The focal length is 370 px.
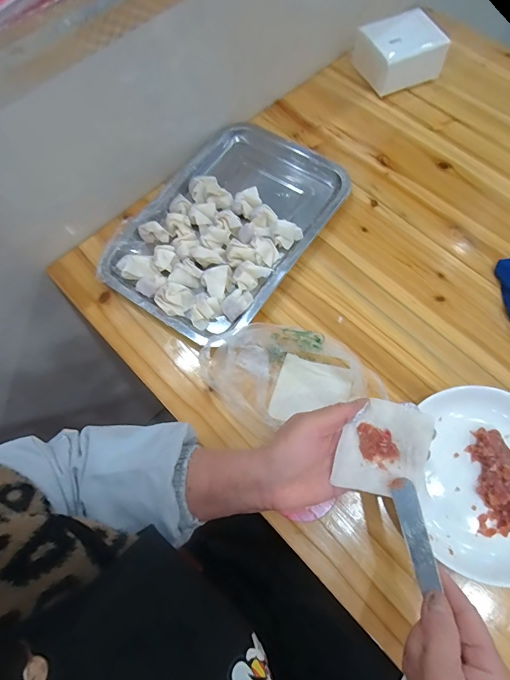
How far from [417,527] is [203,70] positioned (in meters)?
0.54

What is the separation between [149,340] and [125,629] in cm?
29.5

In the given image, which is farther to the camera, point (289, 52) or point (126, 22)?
point (289, 52)

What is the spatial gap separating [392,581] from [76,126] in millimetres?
553

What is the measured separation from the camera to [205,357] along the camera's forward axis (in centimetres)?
40.1

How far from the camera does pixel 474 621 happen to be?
243mm

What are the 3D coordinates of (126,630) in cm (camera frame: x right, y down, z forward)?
(-6.9, 15.6, 19.3)

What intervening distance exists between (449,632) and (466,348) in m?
0.28

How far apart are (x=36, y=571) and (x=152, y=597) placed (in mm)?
66

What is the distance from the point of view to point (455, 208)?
1.594 ft

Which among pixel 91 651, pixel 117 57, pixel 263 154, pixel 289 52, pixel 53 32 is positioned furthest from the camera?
pixel 289 52

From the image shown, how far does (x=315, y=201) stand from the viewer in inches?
19.05

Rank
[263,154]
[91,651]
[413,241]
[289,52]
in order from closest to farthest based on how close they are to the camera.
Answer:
[91,651], [413,241], [263,154], [289,52]

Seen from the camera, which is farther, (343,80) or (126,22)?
(343,80)

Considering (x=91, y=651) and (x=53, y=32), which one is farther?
(x=53, y=32)

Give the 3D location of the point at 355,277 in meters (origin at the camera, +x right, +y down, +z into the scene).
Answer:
(0.127, -0.077, 0.462)

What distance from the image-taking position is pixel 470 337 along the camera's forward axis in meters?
0.42

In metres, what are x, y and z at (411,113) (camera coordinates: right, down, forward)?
(0.231, -0.332, 0.552)

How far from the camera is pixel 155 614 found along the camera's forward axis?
0.21 meters

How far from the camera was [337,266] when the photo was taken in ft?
1.53

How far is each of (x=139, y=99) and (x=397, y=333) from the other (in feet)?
1.30

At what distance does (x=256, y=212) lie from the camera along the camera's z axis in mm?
474

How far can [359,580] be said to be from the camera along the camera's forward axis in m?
0.34
